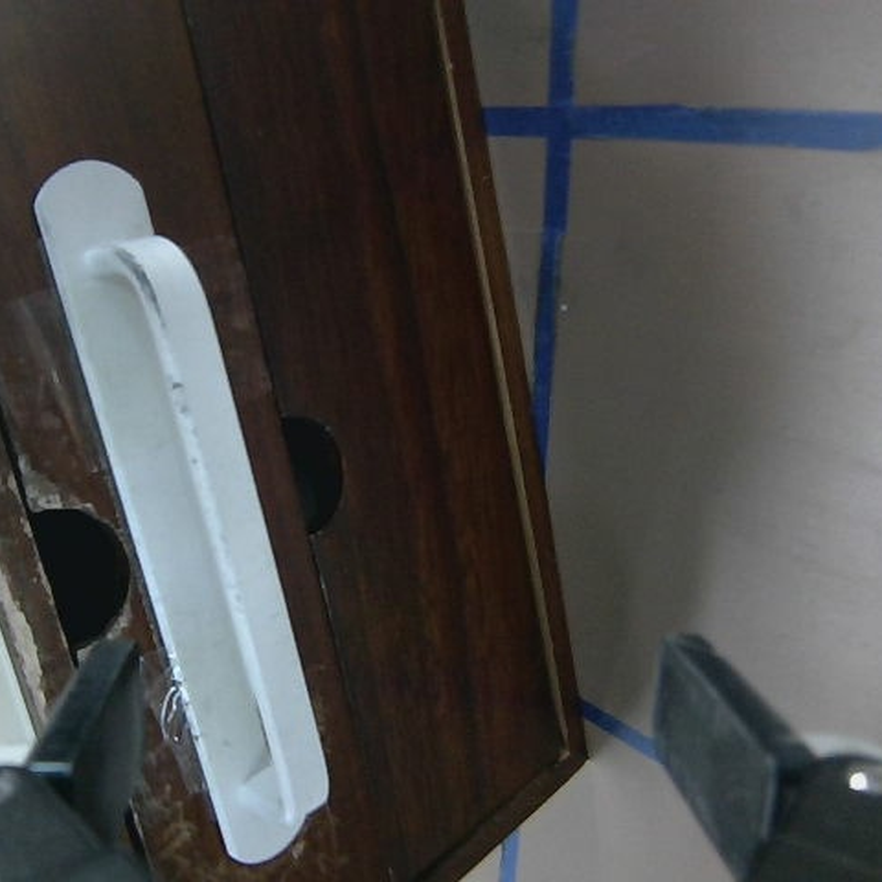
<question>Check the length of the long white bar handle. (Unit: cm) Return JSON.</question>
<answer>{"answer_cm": 20.3}</answer>
